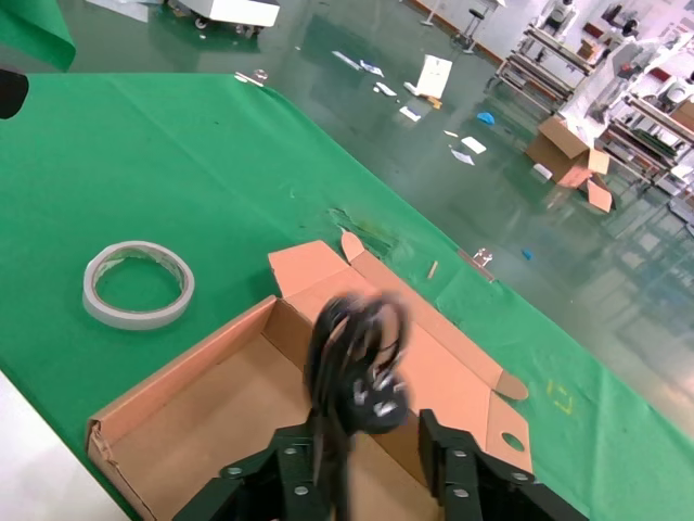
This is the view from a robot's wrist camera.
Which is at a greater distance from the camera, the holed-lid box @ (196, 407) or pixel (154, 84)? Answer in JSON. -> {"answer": "pixel (154, 84)"}
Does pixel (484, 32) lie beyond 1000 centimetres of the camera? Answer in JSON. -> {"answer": false}
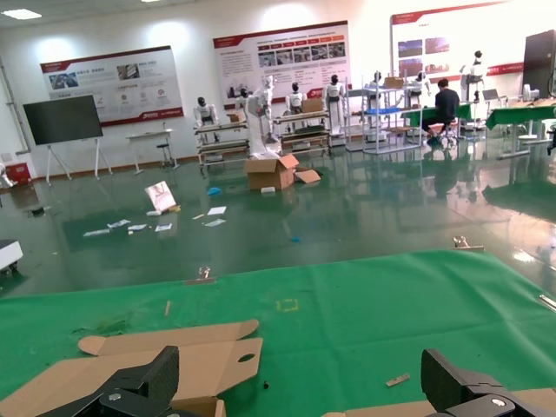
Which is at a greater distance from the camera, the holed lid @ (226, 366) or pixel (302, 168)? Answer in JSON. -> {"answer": "pixel (302, 168)"}
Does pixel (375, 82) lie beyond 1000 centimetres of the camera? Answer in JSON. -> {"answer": false}
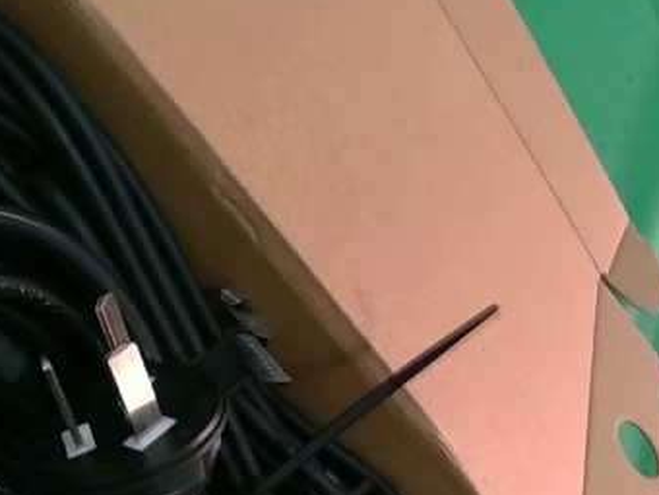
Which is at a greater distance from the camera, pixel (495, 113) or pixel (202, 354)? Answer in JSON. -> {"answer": "pixel (495, 113)"}
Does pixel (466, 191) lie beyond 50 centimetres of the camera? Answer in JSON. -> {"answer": false}
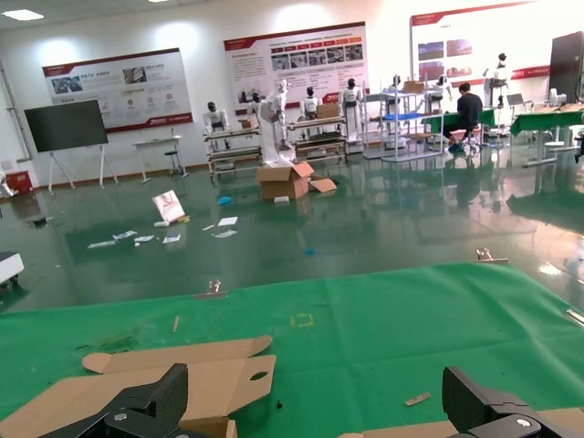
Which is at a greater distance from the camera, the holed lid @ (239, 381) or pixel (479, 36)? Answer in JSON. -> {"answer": "pixel (479, 36)"}
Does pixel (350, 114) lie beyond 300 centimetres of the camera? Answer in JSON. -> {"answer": true}
